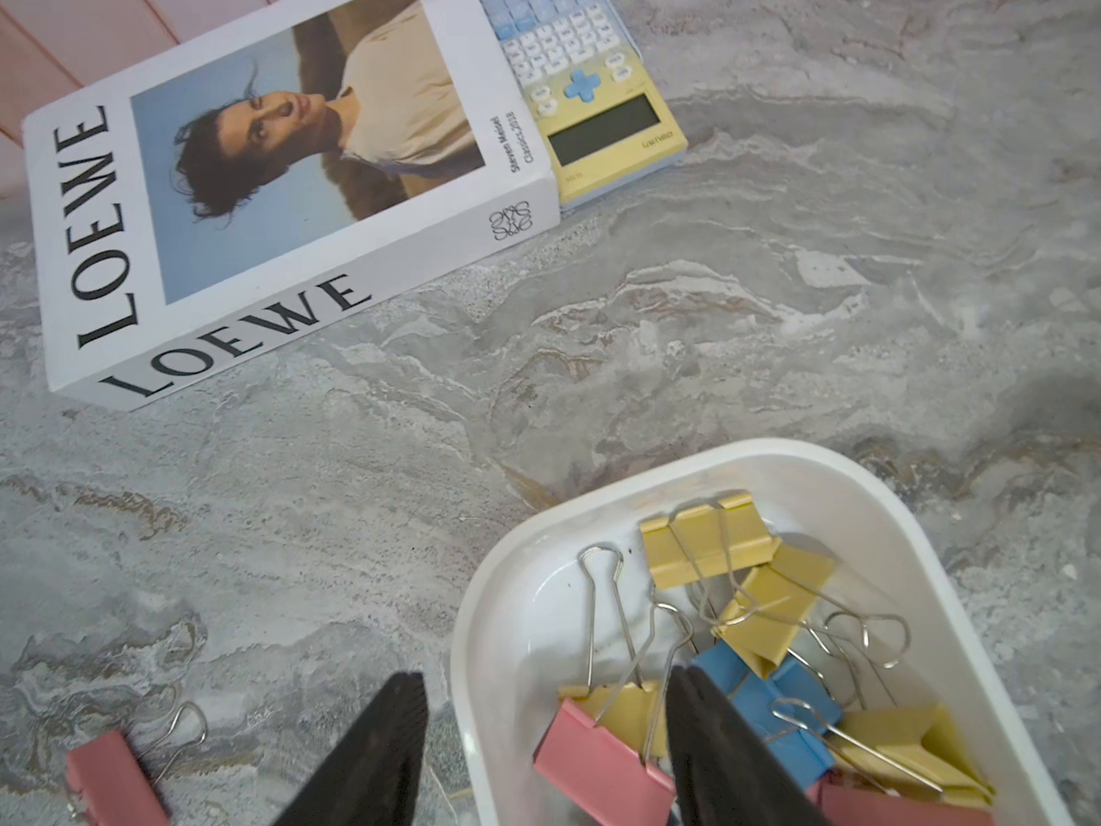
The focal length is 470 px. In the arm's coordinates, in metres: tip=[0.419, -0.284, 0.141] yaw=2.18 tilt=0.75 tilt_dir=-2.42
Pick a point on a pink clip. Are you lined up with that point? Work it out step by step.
Pink clip: pixel (588, 762)
Where the gripper would land, going straight down: (574, 616)
Offset right in the image ≈ 0.005 m
Offset up in the image ≈ -0.045 m
Image right, in the arm's axes = (cos(yaw), sin(yaw)) = (cos(2.18), sin(2.18)) = (-0.572, 0.820)
Image up, in the arm's axes = (-sin(yaw), cos(yaw)) = (-0.820, -0.572)
Move = offset right × image right + offset up × image up = 0.005 × (-0.572, 0.820) + (-0.045) × (-0.820, -0.572) = (0.034, 0.030) m
Target = tip + move = (0.419, -0.284) + (0.034, 0.030) = (0.453, -0.254) m
Length of the move = √(0.034² + 0.030²) = 0.045 m
Lined up (within 0.02 m)? 0.045 ≥ 0.02, so no
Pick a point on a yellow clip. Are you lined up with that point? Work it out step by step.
Yellow clip: pixel (708, 524)
Where the gripper would land, going straight down: (574, 616)
Offset right in the image ≈ 0.058 m
Offset up in the image ≈ 0.036 m
Image right, in the arm's axes = (cos(yaw), sin(yaw)) = (cos(2.18), sin(2.18)) = (-0.572, 0.820)
Image up, in the arm's axes = (-sin(yaw), cos(yaw)) = (-0.820, -0.572)
Move = offset right × image right + offset up × image up = 0.058 × (-0.572, 0.820) + 0.036 × (-0.820, -0.572) = (-0.063, 0.027) m
Target = tip + move = (0.419, -0.284) + (-0.063, 0.027) = (0.356, -0.257) m
Length of the move = √((-0.063)² + 0.027²) = 0.069 m
Lined up (within 0.02 m)? 0.069 ≥ 0.02, so no
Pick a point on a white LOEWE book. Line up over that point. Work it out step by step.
White LOEWE book: pixel (290, 169)
Where the gripper would land, going straight down: (574, 616)
Offset right in the image ≈ -0.139 m
Offset up in the image ≈ 0.204 m
Image right, in the arm's axes = (cos(yaw), sin(yaw)) = (cos(2.18), sin(2.18)) = (-0.572, 0.820)
Image up, in the arm's axes = (-sin(yaw), cos(yaw)) = (-0.820, -0.572)
Move = offset right × image right + offset up × image up = -0.139 × (-0.572, 0.820) + 0.204 × (-0.820, -0.572) = (-0.088, -0.231) m
Target = tip + move = (0.419, -0.284) + (-0.088, -0.231) = (0.331, -0.515) m
Length of the move = √((-0.088)² + (-0.231)²) = 0.247 m
Lined up to begin with (within 0.02 m)? 0.247 ≥ 0.02, so no
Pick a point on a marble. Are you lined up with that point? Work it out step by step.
Marble: pixel (917, 268)
Where the gripper would land, going straight down: (574, 616)
Offset right in the image ≈ 0.176 m
Offset up in the image ≈ 0.154 m
Image right, in the arm's axes = (cos(yaw), sin(yaw)) = (cos(2.18), sin(2.18)) = (-0.572, 0.820)
Image up, in the arm's axes = (-sin(yaw), cos(yaw)) = (-0.820, -0.572)
Move = offset right × image right + offset up × image up = 0.176 × (-0.572, 0.820) + 0.154 × (-0.820, -0.572) = (-0.227, 0.056) m
Target = tip + move = (0.419, -0.284) + (-0.227, 0.056) = (0.192, -0.228) m
Length of the move = √((-0.227)² + 0.056²) = 0.234 m
Lined up (within 0.02 m)? 0.234 ≥ 0.02, so no
